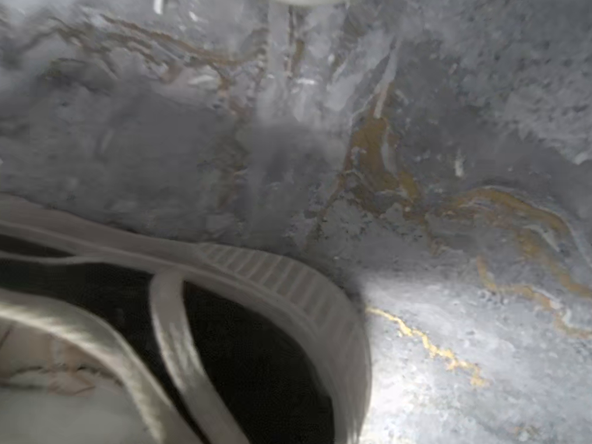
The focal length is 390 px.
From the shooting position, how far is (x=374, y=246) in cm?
14.4

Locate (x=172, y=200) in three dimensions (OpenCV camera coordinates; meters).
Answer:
(-0.050, -0.008, 0.152)

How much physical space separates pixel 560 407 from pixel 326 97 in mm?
125

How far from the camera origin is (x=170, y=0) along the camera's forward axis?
0.467 feet

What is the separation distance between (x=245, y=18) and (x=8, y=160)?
0.393 ft

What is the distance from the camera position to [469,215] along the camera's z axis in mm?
139

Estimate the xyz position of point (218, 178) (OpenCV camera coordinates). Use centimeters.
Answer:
(-3.1, -1.5, 14.9)

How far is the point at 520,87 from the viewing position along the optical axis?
132 mm

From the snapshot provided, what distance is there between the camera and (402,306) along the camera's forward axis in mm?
146

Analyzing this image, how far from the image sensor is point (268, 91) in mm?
142

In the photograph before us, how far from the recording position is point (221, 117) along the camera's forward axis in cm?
14.5

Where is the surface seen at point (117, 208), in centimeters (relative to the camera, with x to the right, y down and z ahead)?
(-7.6, -0.5, 15.6)

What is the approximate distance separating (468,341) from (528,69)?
0.082 meters

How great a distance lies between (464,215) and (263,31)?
0.089 m

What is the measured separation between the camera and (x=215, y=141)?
0.482ft

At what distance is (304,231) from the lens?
14.7 centimetres

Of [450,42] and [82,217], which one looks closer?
[450,42]

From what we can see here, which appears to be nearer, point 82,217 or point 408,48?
point 408,48

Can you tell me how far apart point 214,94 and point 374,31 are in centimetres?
5.7

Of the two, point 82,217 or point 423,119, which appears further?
point 82,217
